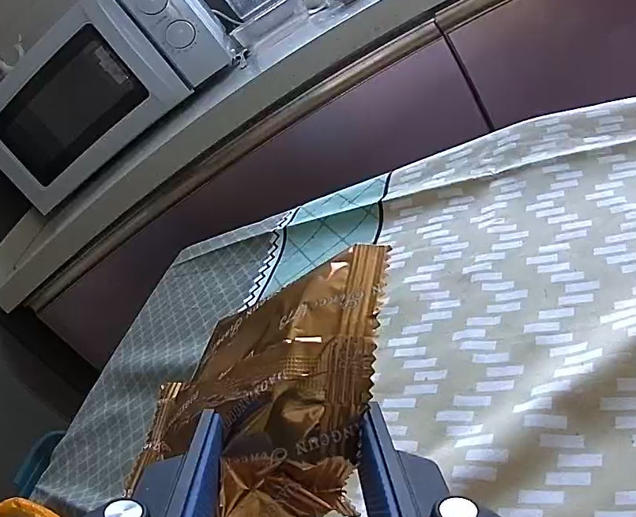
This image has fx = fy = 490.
Query: Say how far the crinkly brown wrapper at (284, 365) is from the white microwave at (94, 88). Answer in cm.
Result: 74.7
Query: Is the crinkly brown wrapper at (284, 365) nearer than 8 centimeters to the camera or not? Return a boolean.
Result: false
Query: Of the surface at (95, 459) and the white microwave at (94, 88), which is a longer way from the camera?
Result: white microwave at (94, 88)
Query: Along the camera's optical axis, how much farther is the surface at (46, 114) than the surface at (633, 207), in cm?
Result: 50.8
Query: What distance separates the surface at (404, 376) from the camera, in cm?
Result: 20.9
Query: is the surface at (276, 296) behind the surface at (18, 84) depth-wise
Return a boolean.
Result: false
Query: What's the camera depth reading for the surface at (117, 428), in cm?
Result: 30.4
